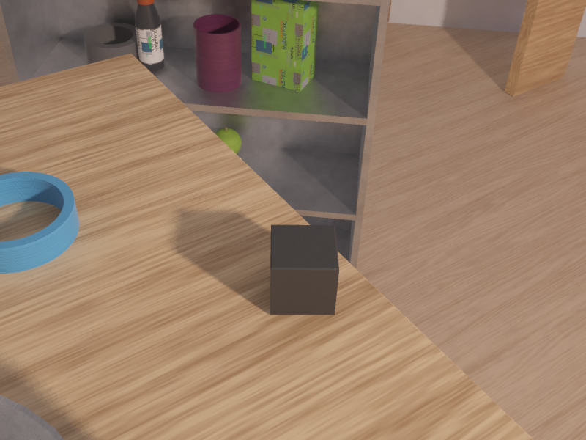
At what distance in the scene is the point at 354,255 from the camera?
142.0 cm

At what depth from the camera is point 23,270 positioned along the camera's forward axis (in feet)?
1.69

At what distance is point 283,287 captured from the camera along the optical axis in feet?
1.55

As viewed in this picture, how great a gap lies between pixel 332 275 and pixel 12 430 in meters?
0.21

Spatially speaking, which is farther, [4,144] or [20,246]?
[4,144]

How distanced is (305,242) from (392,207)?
1.28m

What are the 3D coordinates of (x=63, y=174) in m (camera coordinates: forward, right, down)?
(0.607, -0.197, -0.039)

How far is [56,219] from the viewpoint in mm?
525

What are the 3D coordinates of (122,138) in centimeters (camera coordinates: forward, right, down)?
(65.1, -15.6, -7.5)

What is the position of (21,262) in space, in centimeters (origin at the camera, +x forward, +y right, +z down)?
(51.1, -19.6, 3.0)

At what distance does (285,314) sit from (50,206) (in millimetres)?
222

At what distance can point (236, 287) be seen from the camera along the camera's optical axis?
0.51m

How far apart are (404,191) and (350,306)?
51.84 inches

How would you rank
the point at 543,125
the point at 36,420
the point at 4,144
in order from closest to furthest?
1. the point at 36,420
2. the point at 4,144
3. the point at 543,125

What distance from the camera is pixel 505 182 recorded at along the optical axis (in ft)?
6.01

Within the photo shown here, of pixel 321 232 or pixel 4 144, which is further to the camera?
pixel 4 144

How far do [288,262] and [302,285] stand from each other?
1.9cm

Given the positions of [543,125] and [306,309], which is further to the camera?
[543,125]

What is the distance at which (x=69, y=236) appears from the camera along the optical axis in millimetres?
534

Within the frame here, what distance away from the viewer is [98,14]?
1.36 meters

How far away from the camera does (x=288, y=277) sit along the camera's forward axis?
18.42 inches

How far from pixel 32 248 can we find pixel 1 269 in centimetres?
2.8

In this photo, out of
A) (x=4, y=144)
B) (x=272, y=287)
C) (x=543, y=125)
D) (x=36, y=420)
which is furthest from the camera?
(x=543, y=125)
